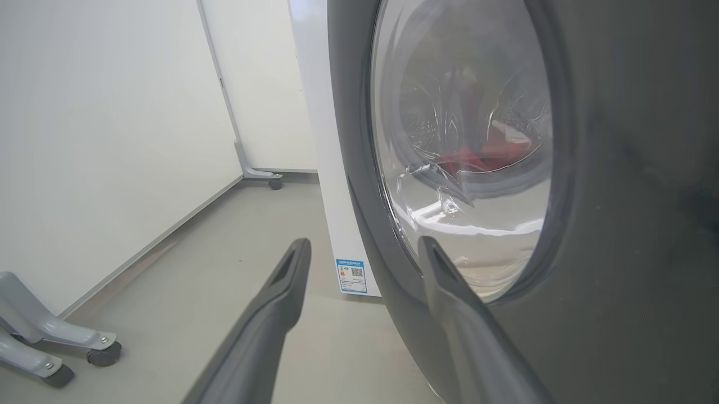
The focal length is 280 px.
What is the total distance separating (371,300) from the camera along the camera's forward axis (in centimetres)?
61.4

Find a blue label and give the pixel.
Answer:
(351, 275)

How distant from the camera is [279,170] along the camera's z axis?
3.678ft
